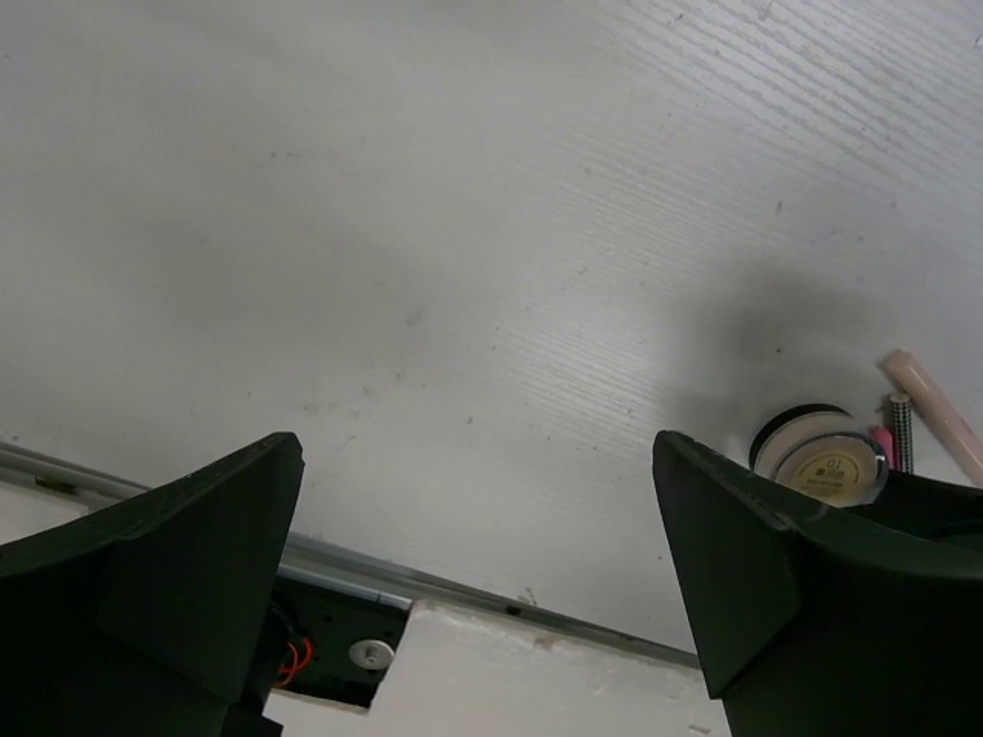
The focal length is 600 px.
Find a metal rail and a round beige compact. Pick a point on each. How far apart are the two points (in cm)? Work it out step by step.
Metal rail: pixel (329, 567), depth: about 37.8 cm
Round beige compact: pixel (814, 449), depth: about 30.2 cm
Difference across the image: about 27.9 cm
Depth difference = 37.8 - 30.2 = 7.6 cm
Distance = sqrt(difference across the image^2 + depth difference^2) = sqrt(27.9^2 + 7.6^2) = 28.9 cm
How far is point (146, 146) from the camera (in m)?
0.26
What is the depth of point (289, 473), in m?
0.14
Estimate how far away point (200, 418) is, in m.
0.33
